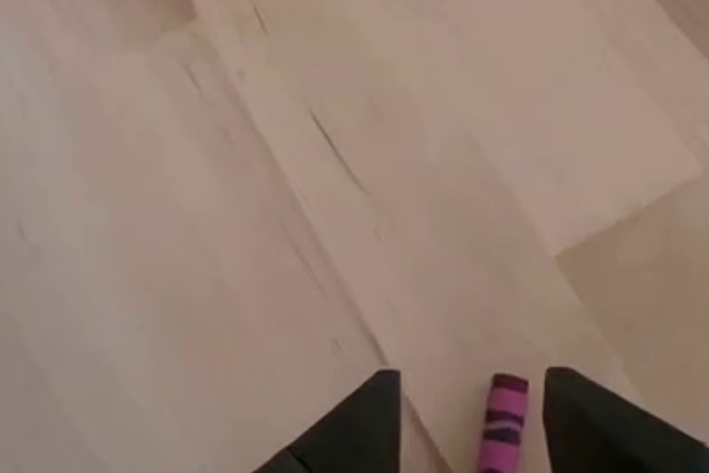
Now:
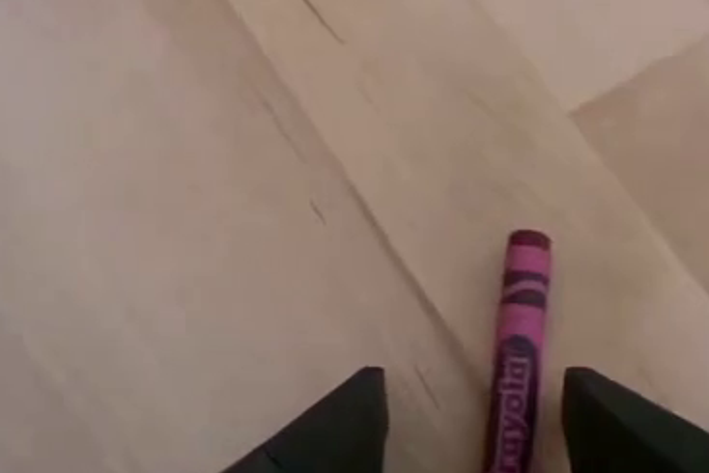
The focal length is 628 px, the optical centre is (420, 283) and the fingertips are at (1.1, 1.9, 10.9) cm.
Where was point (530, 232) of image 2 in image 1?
[511, 377]
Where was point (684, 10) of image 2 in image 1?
[664, 157]
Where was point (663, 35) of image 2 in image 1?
[644, 184]
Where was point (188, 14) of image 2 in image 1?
[237, 162]
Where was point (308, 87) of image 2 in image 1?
[333, 230]
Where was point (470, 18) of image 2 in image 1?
[473, 165]
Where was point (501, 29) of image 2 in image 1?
[500, 179]
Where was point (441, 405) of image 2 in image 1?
out of view
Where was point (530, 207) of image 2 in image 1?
[514, 345]
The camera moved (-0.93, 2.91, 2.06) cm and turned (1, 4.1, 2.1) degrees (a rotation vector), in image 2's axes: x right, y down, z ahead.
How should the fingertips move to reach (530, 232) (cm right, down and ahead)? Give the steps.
Same point in image 1: (511, 377)
Lens distortion: small
Without the rotation = (511, 377) rotated by (-1, -4.1, -2.1) degrees = (469, 385)
Disparity in y = 385 - 232 = 153 px
Pixels from centre = 385 - 283 = 102 px
Depth = (focal length * move down - pixels from centre * move ahead) / disparity = (628 * 2.91 - 102 * 2.06) / 153 = (1827.48 - 210.12) / 153 = 1617.36 / 153 = 10.6 cm
Right of the camera = (x - centre x) * depth / focal length = (530 - 420) * 10.6 / 628 = 1.9 cm
Down from the camera = (y - centre y) * depth / focal length = (232 - 283) * 10.6 / 628 = -0.9 cm
Offset = (right, down, depth) - fingertips = (1.9, -0.9, 10.6) - (1.1, 1.9, 10.9) = (0.8, -2.8, -0.3) cm
Would the fingertips close on that exact spot? no
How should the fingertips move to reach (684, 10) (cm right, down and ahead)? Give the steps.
Same point in image 1: (664, 157)
Lens distortion: small
Without the rotation = (664, 157) rotated by (-1, -4.1, -2.1) degrees = (608, 163)
Disparity in y = 163 - 10 = 153 px
Pixels from centre = 163 - 283 = -120 px
Depth = (focal length * move down - pixels from centre * move ahead) / disparity = (628 * 2.91 - (-120) * 2.06) / 153 = (1827.48 - (-247.2)) / 153 = 2074.68 / 153 = 13.6 cm
Right of the camera = (x - centre x) * depth / focal length = (684 - 420) * 13.6 / 628 = 5.7 cm
Down from the camera = (y - centre y) * depth / focal length = (10 - 283) * 13.6 / 628 = -5.9 cm
Offset = (right, down, depth) - fingertips = (5.7, -5.9, 13.6) - (1.1, 1.9, 10.9) = (4.6, -7.8, 2.7) cm
Would the fingertips close on that exact spot? no
